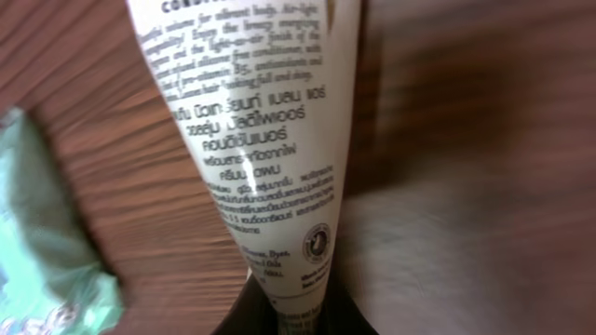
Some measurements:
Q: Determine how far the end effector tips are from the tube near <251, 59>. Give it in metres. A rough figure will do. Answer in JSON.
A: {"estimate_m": 0.07}
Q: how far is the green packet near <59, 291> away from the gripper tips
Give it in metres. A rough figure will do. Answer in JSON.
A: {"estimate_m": 0.13}
